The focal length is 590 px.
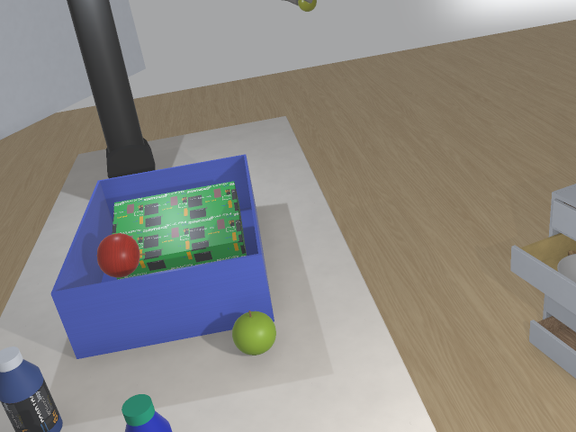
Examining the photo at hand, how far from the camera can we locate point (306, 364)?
0.804 metres

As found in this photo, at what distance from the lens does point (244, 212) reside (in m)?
1.227

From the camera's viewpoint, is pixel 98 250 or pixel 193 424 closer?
pixel 193 424

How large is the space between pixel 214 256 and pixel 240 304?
17.0 cm

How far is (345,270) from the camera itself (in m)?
0.992

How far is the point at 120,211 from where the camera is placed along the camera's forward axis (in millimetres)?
1088

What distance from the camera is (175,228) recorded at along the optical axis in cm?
104.4

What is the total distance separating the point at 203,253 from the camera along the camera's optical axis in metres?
1.015

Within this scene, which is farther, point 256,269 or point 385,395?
point 256,269

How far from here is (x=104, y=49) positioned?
115.1 centimetres

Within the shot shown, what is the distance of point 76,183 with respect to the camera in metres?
1.517

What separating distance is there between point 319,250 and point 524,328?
1156 millimetres

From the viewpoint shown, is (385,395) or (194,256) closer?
(385,395)

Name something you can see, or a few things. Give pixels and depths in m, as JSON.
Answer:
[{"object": "bottle", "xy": [26, 395], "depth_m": 0.710}, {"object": "box", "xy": [183, 228], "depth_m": 1.042}]

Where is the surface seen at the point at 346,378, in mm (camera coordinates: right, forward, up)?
(77, 771, -211)

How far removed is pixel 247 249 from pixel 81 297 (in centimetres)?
33.8

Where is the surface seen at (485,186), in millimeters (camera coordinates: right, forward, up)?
(940, 2822, 139)

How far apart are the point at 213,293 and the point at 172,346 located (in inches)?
4.10
